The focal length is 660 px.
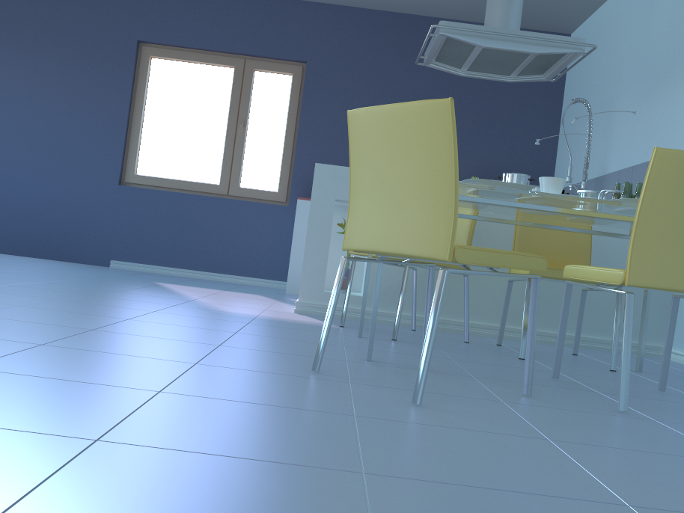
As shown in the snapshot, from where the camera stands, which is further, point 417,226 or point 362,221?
point 362,221

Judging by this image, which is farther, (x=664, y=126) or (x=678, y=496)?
(x=664, y=126)

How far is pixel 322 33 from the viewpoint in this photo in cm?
571

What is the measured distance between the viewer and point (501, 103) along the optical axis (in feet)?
18.8

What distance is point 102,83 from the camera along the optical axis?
568cm

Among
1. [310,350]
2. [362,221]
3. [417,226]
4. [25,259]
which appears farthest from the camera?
[25,259]

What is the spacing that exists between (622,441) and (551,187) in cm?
108

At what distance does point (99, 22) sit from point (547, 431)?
552cm

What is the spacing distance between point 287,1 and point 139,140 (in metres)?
1.76

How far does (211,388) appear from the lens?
4.61 feet

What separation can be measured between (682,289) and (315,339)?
1.23 meters

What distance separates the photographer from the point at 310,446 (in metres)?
1.07

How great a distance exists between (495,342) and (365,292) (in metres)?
0.87

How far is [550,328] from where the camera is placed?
3523 mm

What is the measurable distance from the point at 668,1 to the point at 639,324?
199cm

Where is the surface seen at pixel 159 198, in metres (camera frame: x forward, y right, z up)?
(5.68, -1.57, 0.50)

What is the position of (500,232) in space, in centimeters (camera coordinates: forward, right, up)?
(352, 84, 13)

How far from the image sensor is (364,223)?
1.71 metres

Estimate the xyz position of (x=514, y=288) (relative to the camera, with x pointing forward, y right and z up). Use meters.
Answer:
(3.52, 0.91, -0.17)

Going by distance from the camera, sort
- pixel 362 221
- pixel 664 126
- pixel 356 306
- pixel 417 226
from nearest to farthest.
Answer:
pixel 417 226, pixel 362 221, pixel 356 306, pixel 664 126

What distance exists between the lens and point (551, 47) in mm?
3554

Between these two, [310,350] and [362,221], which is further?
[310,350]

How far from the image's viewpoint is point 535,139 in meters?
5.74
